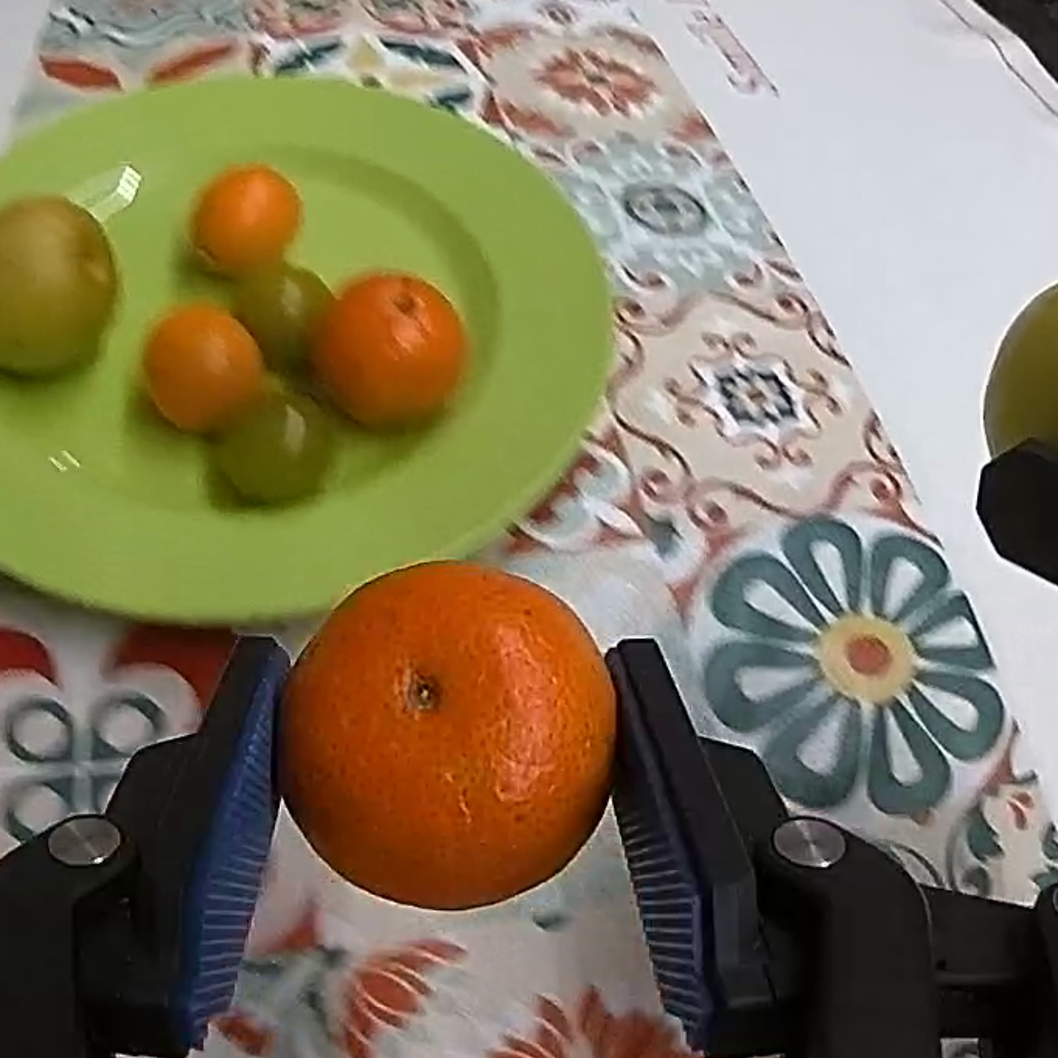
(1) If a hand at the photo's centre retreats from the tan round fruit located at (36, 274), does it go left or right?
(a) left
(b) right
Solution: b
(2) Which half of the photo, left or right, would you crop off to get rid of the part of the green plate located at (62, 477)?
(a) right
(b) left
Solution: b
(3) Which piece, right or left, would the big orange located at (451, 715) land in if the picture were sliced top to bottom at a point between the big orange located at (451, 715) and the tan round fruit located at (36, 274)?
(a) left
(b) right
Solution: b
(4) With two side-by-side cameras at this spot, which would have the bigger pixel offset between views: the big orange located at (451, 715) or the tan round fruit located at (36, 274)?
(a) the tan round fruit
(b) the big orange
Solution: b
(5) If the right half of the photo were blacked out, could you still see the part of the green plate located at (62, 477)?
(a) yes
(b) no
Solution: a
